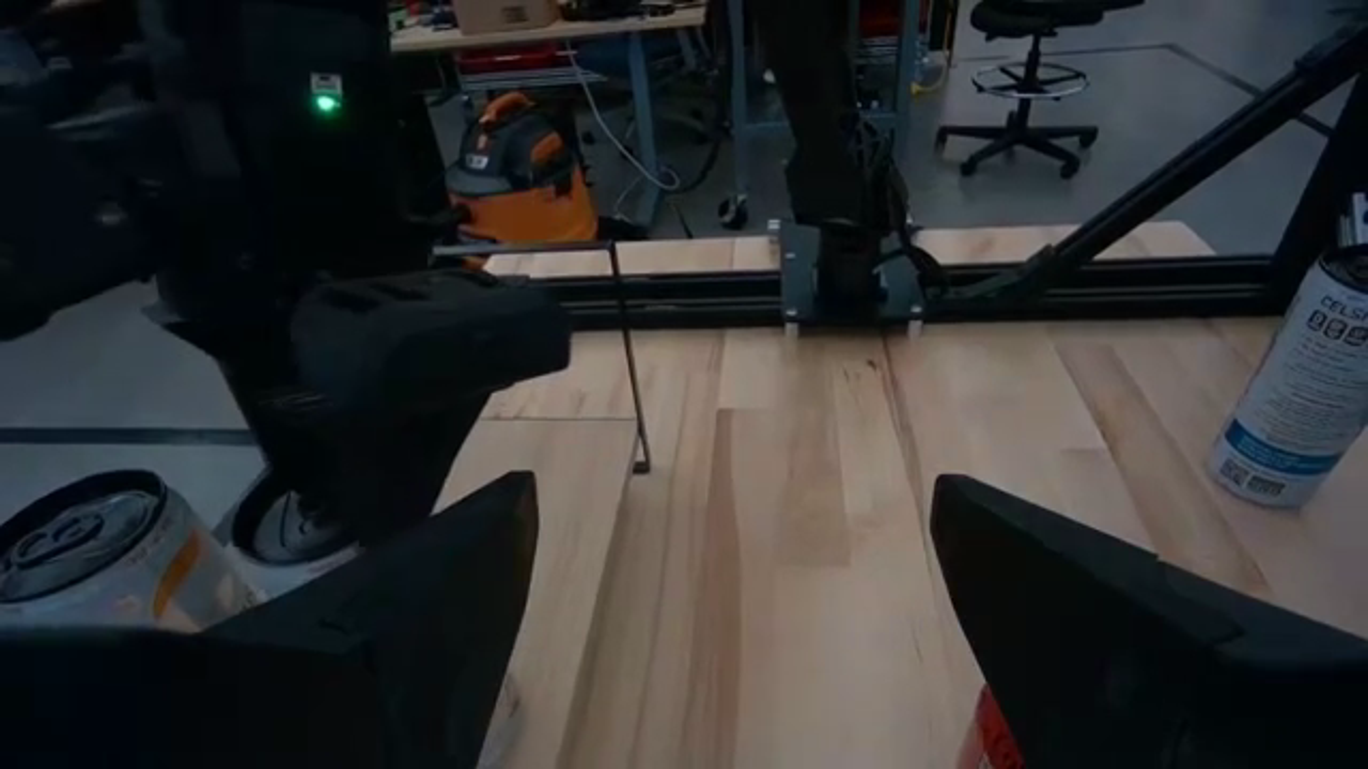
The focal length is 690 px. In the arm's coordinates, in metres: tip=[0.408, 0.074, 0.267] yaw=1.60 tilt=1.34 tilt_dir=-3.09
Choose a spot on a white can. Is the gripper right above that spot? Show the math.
White can: at (1298, 417)
Spot straight below the gripper: below the picture
Gap right in the picture: about 0.313 m
Gap up in the picture: about 0.230 m
Picture right, in the arm's axes = (cos(yaw), sin(yaw)) = (cos(1.60), sin(1.60)) = (-0.029, 1.000)
Picture up, in the arm's axes = (-sin(yaw), cos(yaw)) = (-1.000, -0.029)
Move = gap right * picture right + gap up * picture up = 0.313 * (-0.029, 1.000) + 0.230 * (-1.000, -0.029) = (-0.239, 0.306) m
Target = tip + move = (0.408, 0.074) + (-0.239, 0.306) = (0.169, 0.380) m
Distance to move = sqrt((-0.239)^2 + 0.306^2) = 0.388 m
Lined up (within 0.02 m)? 0.388 >= 0.02, so no
